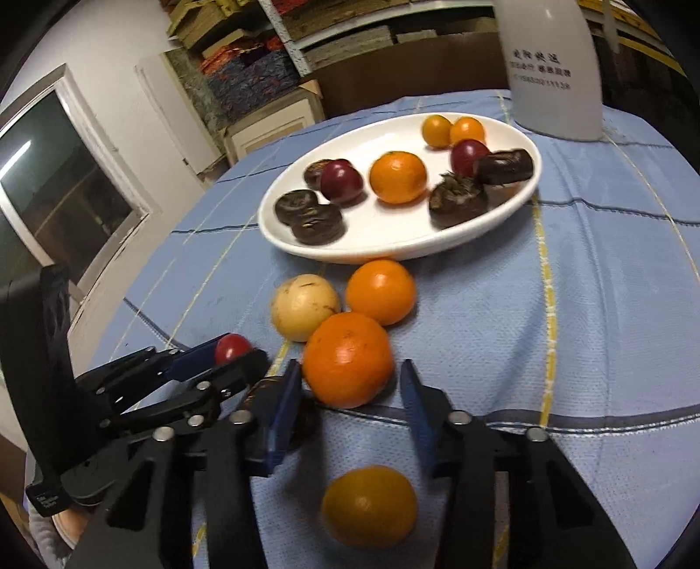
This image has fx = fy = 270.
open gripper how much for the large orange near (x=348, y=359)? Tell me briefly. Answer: 4.1 cm
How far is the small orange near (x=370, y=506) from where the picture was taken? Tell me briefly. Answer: The camera is 6.8 cm from the small orange near (x=370, y=506).
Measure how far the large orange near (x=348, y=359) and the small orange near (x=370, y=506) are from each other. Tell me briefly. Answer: Approximately 5.9 cm.
